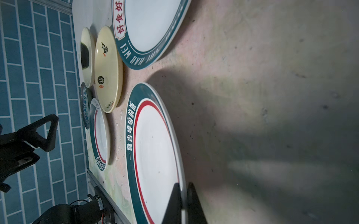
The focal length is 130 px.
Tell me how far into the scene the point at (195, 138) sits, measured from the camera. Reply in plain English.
Seen from the camera, the point at (195, 138) lies at a depth of 123 mm.
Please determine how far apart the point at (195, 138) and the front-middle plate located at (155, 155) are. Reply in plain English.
A straight line from the point at (195, 138) to the front-middle plate located at (155, 155) would be 69 mm long.
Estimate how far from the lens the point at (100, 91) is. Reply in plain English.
Looking through the camera, the point at (100, 91) is about 303 mm away.
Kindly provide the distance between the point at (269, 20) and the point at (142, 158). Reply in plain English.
The real-world distance between the point at (269, 20) and the point at (142, 158) is approximately 200 mm.
